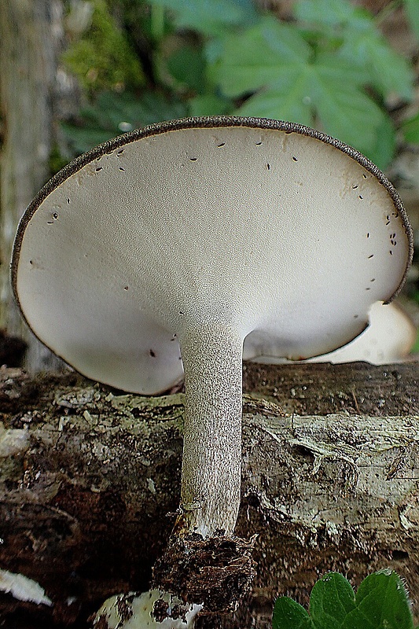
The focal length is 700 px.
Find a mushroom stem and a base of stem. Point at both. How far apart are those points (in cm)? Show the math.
Mushroom stem: at (212, 429), depth ~ 13.3 cm
Base of stem: at (207, 570), depth ~ 12.2 cm
Gap in the image plane ~ 2.3 cm
Depth gap = 13.3 - 12.2 = 1.1 cm
Straight-line distance = sqrt(gap in the image plane**2 + depth gap**2) = sqrt(2.3**2 + 1.1**2) = 2.5 cm
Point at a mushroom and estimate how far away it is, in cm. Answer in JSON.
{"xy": [208, 270], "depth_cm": 13.8}
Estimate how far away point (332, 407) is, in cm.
14.6
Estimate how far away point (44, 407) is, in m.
0.145
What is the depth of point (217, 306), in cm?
14.1
